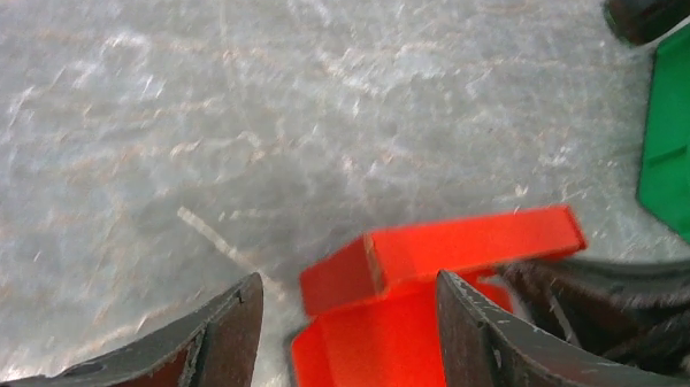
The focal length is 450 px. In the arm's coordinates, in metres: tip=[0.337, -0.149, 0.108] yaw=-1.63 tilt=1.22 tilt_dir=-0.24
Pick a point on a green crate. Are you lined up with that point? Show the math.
Green crate: at (675, 185)
Going straight down, the gripper lands at: (267, 317)
Error right in the picture ~ 0.332 m
Error up in the picture ~ 0.118 m
Picture right, in the arm's axes = (cos(yaw), sin(yaw)) = (cos(-1.63), sin(-1.63)) = (-0.059, -0.998)
Picture up, in the arm's axes = (-sin(yaw), cos(yaw)) = (0.998, -0.059)
Move = error right * picture right + error up * picture up = 0.332 * (-0.059, -0.998) + 0.118 * (0.998, -0.059) = (0.098, -0.338) m
New position = tip + move = (0.337, -0.149) + (0.098, -0.338) = (0.435, -0.487) m
Distance to move = sqrt(0.098**2 + (-0.338)**2) = 0.352 m
Lined up (within 0.02 m)? 0.352 >= 0.02, so no
